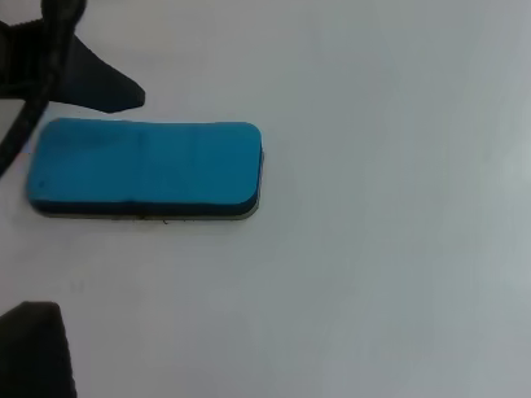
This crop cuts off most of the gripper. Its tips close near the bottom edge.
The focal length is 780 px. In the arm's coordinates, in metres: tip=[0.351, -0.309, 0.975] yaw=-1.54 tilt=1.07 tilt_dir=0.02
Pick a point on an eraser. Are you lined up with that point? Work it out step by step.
Eraser: pixel (144, 166)
Going straight down, the gripper lands: below the image
Gap right in the image ≈ -0.112 m
Gap up in the image ≈ 0.191 m
Image right, in the arm's axes = (cos(yaw), sin(yaw)) = (cos(-1.54), sin(-1.54)) = (0.031, -1.000)
Image up, in the arm's axes = (-sin(yaw), cos(yaw)) = (1.000, 0.031)
Move = gap right × image right + gap up × image up = -0.112 × (0.031, -1.000) + 0.191 × (1.000, 0.031) = (0.188, 0.118) m
New position = tip + move = (0.351, -0.309) + (0.188, 0.118) = (0.539, -0.191) m
Length of the move = √(0.188² + 0.118²) = 0.222 m
Lined up (within 0.02 m)? 0.222 ≥ 0.02, so no
